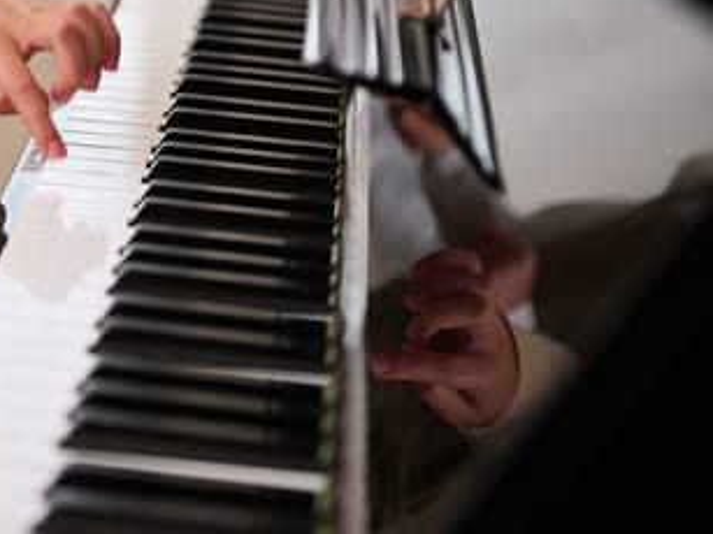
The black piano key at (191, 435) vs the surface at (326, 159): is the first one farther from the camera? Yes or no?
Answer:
no
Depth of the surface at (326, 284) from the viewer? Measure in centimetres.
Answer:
Approximately 84 centimetres.
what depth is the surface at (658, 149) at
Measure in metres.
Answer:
Roughly 0.79 metres.
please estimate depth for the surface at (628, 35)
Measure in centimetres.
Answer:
The surface at (628, 35) sits about 80 centimetres away.
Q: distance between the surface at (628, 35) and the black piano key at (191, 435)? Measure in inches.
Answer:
I get 9 inches.
